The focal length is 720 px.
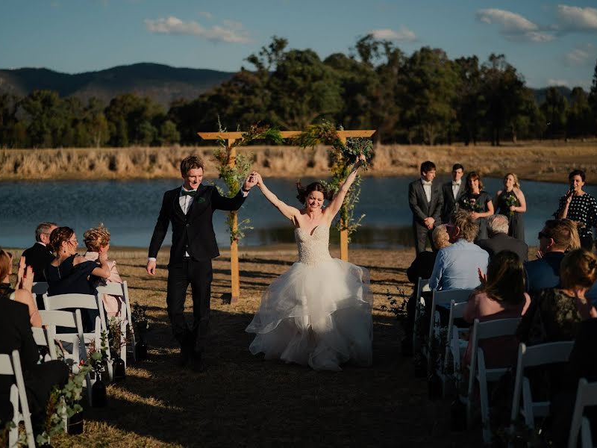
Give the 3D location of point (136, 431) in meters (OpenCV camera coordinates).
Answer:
(-1.25, 1.59, 5.53)

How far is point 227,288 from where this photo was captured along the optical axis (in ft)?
40.6

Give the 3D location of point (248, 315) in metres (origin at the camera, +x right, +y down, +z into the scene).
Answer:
(-0.69, 1.28, 10.04)

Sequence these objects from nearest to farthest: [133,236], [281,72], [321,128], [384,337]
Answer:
1. [384,337]
2. [321,128]
3. [133,236]
4. [281,72]

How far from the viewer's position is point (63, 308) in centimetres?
663

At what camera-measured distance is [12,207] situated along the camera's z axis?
28804 mm

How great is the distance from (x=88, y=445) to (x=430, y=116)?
217 ft

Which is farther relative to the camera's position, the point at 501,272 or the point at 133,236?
the point at 133,236

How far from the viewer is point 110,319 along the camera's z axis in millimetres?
6709

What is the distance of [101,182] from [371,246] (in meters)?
25.7

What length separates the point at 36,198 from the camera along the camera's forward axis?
3213 centimetres

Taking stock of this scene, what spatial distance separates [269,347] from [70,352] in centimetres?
215

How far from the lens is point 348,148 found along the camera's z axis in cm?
876

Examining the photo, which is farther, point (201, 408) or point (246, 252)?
point (246, 252)

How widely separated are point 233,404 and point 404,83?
69219 mm

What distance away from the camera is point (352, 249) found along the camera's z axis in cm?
1764

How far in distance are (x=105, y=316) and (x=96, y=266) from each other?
0.54 meters

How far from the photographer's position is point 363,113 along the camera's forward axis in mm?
73198

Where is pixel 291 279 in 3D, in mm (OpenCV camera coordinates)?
(-73, 572, 7402)

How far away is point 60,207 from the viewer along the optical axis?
29618mm

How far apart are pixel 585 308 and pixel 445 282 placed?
2332 millimetres

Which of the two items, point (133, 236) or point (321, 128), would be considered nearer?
point (321, 128)

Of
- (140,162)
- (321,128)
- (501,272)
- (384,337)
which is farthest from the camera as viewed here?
(140,162)
